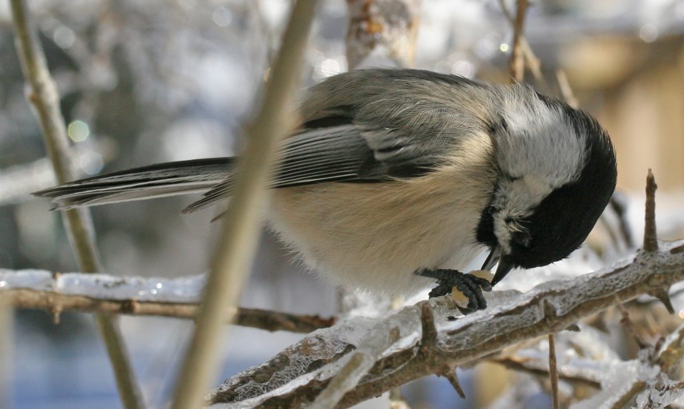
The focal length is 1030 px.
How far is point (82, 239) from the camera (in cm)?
24.5
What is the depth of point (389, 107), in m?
0.223
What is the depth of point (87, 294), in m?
0.214
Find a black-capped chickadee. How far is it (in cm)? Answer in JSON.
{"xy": [409, 179], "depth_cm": 21.5}
